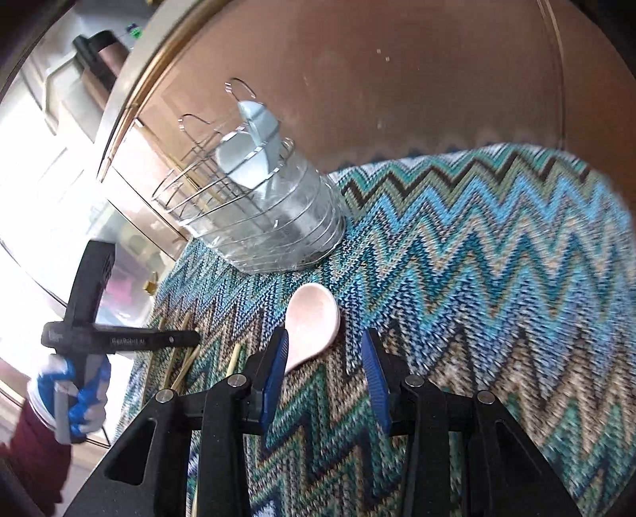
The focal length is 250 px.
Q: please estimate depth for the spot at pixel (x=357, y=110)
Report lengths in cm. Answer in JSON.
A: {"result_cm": 21.9}
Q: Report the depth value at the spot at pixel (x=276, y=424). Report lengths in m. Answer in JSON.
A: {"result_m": 0.146}
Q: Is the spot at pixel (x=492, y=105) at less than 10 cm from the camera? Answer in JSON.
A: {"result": false}
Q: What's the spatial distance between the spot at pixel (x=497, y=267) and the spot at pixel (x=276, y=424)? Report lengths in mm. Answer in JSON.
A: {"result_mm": 183}
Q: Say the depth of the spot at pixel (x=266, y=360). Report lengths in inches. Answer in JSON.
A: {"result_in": 3.6}
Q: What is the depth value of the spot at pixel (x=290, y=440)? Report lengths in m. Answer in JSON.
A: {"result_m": 0.135}
